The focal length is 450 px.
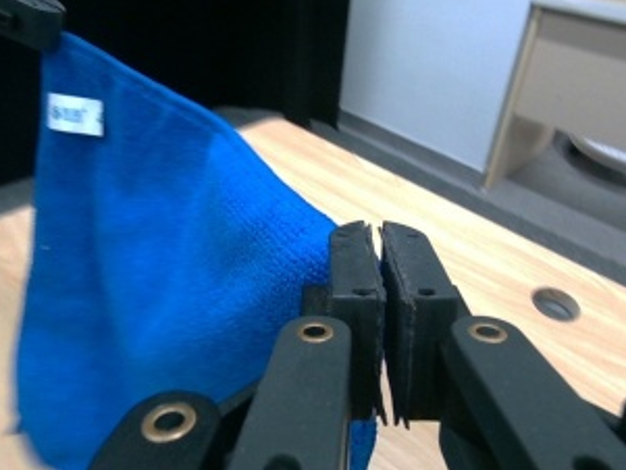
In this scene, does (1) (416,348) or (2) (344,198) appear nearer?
(1) (416,348)

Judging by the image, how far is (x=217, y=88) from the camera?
166.7cm

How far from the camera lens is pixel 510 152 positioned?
171.6 centimetres

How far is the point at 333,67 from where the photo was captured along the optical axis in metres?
1.700

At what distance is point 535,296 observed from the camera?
48.4 cm

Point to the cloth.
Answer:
(154, 273)

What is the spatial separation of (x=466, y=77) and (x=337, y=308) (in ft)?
5.517

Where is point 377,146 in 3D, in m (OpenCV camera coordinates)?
(0.284, -0.388, 1.968)

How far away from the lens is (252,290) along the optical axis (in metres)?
0.120

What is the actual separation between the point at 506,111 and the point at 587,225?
505 mm

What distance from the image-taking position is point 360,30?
1766 mm

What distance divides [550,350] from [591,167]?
1792 mm

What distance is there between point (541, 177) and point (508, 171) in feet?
0.501

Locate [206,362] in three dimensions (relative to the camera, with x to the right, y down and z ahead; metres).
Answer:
(-0.036, 0.044, 0.158)

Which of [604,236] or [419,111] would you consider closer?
[604,236]

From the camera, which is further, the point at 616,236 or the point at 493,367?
the point at 616,236

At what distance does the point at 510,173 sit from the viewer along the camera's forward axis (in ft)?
5.992

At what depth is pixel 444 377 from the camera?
7.2cm
